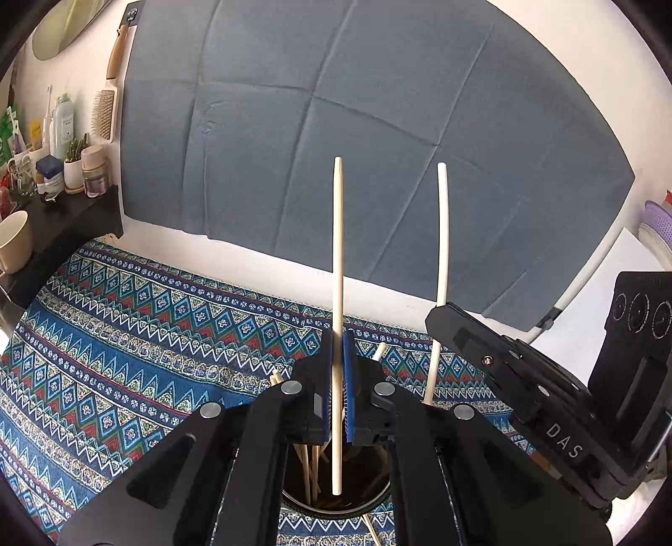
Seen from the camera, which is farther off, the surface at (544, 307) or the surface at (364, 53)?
the surface at (544, 307)

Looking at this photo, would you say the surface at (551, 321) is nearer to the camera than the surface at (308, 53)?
no

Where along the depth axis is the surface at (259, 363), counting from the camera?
0.341 m

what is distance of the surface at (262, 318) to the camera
0.394 m

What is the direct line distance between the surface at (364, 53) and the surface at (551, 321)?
0.885 m

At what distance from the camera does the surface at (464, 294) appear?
0.560 m

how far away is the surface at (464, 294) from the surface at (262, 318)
0.452 m

